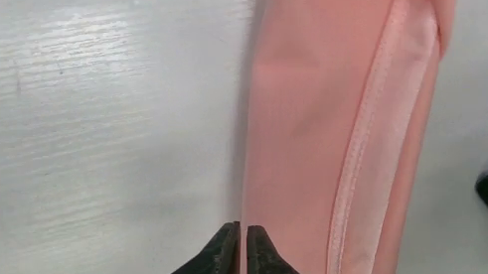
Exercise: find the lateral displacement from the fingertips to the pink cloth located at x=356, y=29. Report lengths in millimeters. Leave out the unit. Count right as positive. 52
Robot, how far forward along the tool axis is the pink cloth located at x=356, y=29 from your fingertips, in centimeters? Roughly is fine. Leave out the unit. 9
